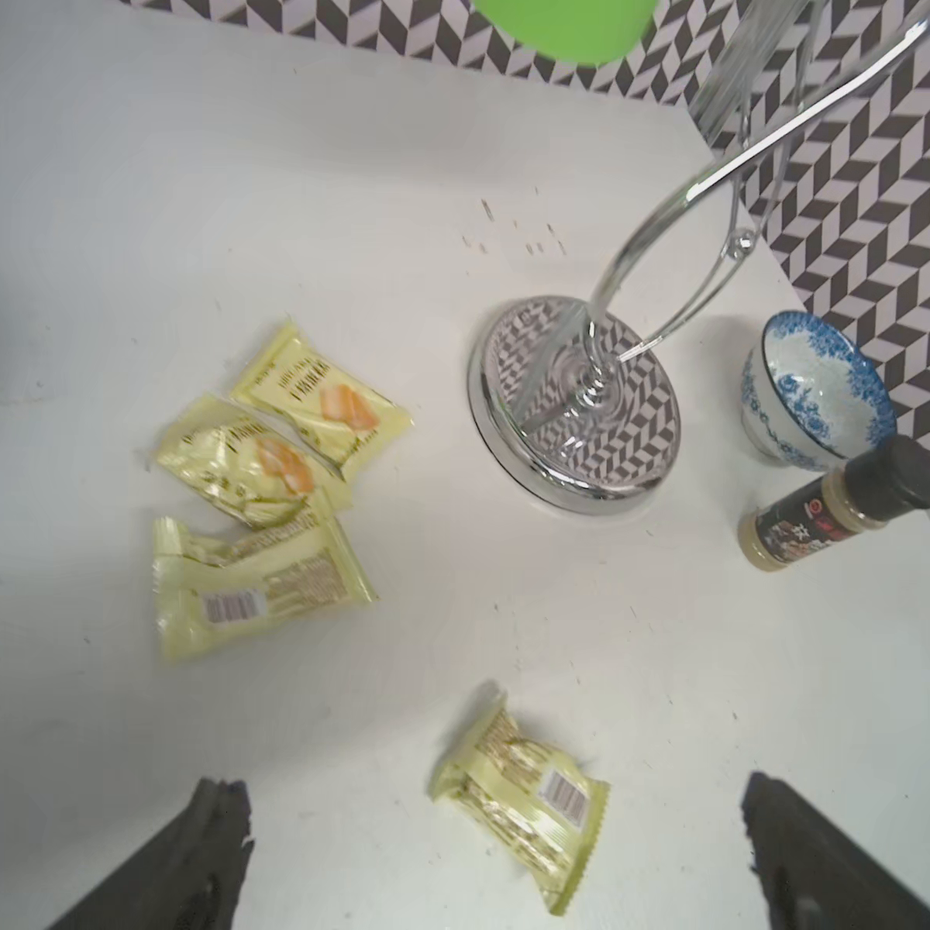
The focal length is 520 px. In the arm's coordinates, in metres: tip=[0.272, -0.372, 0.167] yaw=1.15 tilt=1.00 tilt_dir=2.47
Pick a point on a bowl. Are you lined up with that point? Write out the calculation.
Bowl: at (818, 404)
Going straight down, the gripper lands at: (337, 784)
Error right in the picture ≈ 0.329 m
Error up in the picture ≈ 0.237 m
Picture right, in the arm's axes = (cos(yaw), sin(yaw)) = (cos(1.15), sin(1.15)) = (0.408, 0.913)
Picture up, in the arm's axes = (-sin(yaw), cos(yaw)) = (-0.913, 0.408)
Move = error right × picture right + error up × picture up = 0.329 × (0.408, 0.913) + 0.237 × (-0.913, 0.408) = (-0.082, 0.397) m
New position = tip + move = (0.272, -0.372) + (-0.082, 0.397) = (0.190, 0.025) m
Length of the move = √((-0.082)² + 0.397²) = 0.405 m
Lined up (within 0.02 m)? 0.405 ≥ 0.02, so no
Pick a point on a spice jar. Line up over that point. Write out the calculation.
Spice jar: at (834, 509)
Going straight down, the gripper lands at: (337, 784)
Error right in the picture ≈ 0.259 m
Error up in the picture ≈ 0.130 m
Picture right, in the arm's axes = (cos(yaw), sin(yaw)) = (cos(1.15), sin(1.15)) = (0.408, 0.913)
Picture up, in the arm's axes = (-sin(yaw), cos(yaw)) = (-0.913, 0.408)
Move = error right × picture right + error up × picture up = 0.259 × (0.408, 0.913) + 0.130 × (-0.913, 0.408) = (-0.013, 0.290) m
New position = tip + move = (0.272, -0.372) + (-0.013, 0.290) = (0.259, -0.082) m
Length of the move = √((-0.013)² + 0.290²) = 0.290 m
Already lined up (within 0.02 m)? 0.290 ≥ 0.02, so no
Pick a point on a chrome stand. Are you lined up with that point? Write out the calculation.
Chrome stand: at (574, 404)
Going straight down, the gripper lands at: (337, 784)
Error right in the picture ≈ 0.125 m
Error up in the picture ≈ 0.198 m
Picture right, in the arm's axes = (cos(yaw), sin(yaw)) = (cos(1.15), sin(1.15)) = (0.408, 0.913)
Picture up, in the arm's axes = (-sin(yaw), cos(yaw)) = (-0.913, 0.408)
Move = error right × picture right + error up × picture up = 0.125 × (0.408, 0.913) + 0.198 × (-0.913, 0.408) = (-0.130, 0.195) m
New position = tip + move = (0.272, -0.372) + (-0.130, 0.195) = (0.142, -0.177) m
Length of the move = √((-0.130)² + 0.195²) = 0.234 m
Lined up (within 0.02 m)? 0.234 ≥ 0.02, so no
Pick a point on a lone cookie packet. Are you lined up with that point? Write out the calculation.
Lone cookie packet: at (520, 811)
Going straight down, the gripper lands at: (337, 784)
Error right in the picture ≈ 0.078 m
Error up in the picture ≈ -0.010 m
Picture right, in the arm's axes = (cos(yaw), sin(yaw)) = (cos(1.15), sin(1.15)) = (0.408, 0.913)
Picture up, in the arm's axes = (-sin(yaw), cos(yaw)) = (-0.913, 0.408)
Move = error right × picture right + error up × picture up = 0.078 × (0.408, 0.913) + (-0.010) × (-0.913, 0.408) = (0.041, 0.067) m
New position = tip + move = (0.272, -0.372) + (0.041, 0.067) = (0.313, -0.305) m
Length of the move = √(0.041² + 0.067²) = 0.079 m
Lined up (within 0.02 m)? 0.079 ≥ 0.02, so no
